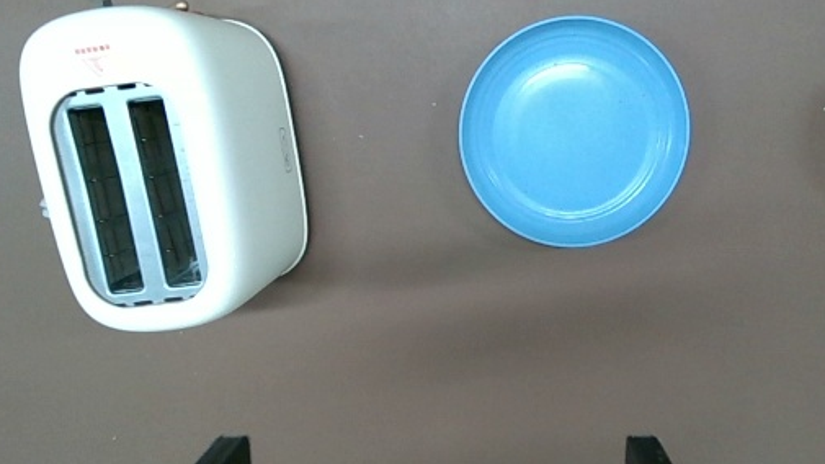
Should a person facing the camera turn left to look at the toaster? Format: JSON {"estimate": "no"}
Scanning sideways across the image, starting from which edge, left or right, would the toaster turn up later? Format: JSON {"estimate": "right"}
